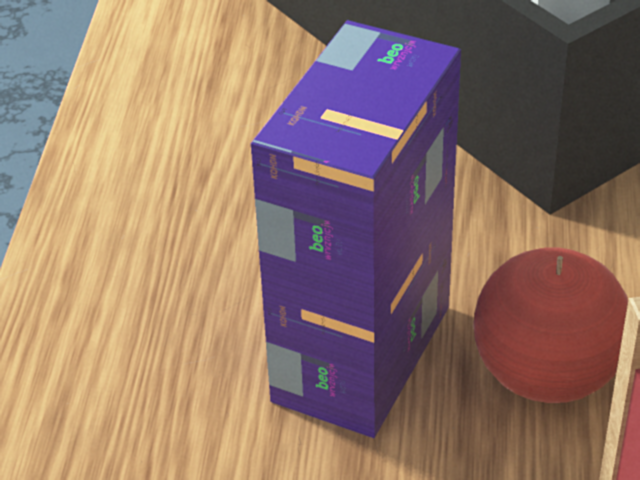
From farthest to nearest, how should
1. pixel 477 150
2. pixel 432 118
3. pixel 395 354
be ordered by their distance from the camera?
pixel 477 150 > pixel 395 354 > pixel 432 118

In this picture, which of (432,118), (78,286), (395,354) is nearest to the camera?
(432,118)

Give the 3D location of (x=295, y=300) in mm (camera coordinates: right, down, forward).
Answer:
(-11, 28, 697)

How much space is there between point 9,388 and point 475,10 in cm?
32.4

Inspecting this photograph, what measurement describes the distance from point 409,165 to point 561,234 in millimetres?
206

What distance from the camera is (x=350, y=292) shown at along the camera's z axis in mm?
676

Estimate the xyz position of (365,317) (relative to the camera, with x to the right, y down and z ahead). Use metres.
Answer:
(0.021, 0.035, 0.682)

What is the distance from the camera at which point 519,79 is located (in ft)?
2.694

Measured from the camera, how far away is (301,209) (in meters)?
0.654

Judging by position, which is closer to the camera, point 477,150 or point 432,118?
point 432,118

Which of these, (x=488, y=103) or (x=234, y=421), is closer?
(x=234, y=421)

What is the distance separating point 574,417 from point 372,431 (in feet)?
0.334

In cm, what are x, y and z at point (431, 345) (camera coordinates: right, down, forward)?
(5.8, 5.5, 78.4)

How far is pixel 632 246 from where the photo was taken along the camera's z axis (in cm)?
83.5

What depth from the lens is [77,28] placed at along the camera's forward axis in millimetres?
2083

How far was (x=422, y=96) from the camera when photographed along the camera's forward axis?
0.661m

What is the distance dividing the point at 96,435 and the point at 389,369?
15.1cm

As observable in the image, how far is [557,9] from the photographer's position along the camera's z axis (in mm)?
844

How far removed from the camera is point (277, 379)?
0.743 meters

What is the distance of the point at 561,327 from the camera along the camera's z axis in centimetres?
70.5

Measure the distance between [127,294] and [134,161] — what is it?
0.113 meters

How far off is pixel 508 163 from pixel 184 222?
0.190 meters
